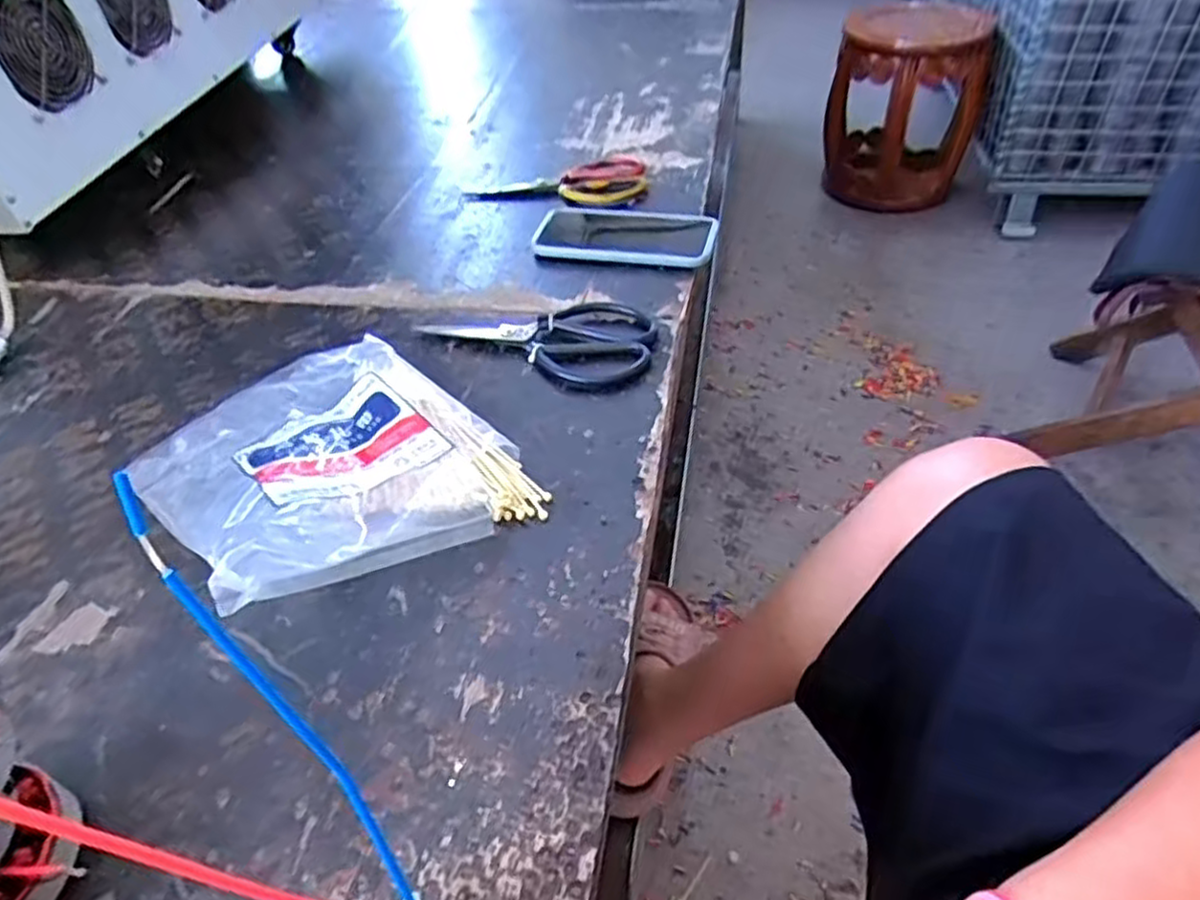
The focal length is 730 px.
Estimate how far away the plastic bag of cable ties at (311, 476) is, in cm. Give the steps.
Endpoints: (160, 519), (488, 422)
Physical size ≈ 22.6 cm
Apparent size = √((488 − 160)² + (519 − 422)²) = 342 px
Distance from the camera = focal length × physical size ÷ apparent size = 730 × 22.6 ÷ 342 = 48.2 cm
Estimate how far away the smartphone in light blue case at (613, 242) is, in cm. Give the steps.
Endpoints: (534, 232), (716, 245)
Physical size ≈ 17.7 cm
Apparent size = √((716 − 534)² + (245 − 232)²) = 182 px
Distance from the camera = focal length × physical size ÷ apparent size = 730 × 17.7 ÷ 182 = 71.0 cm
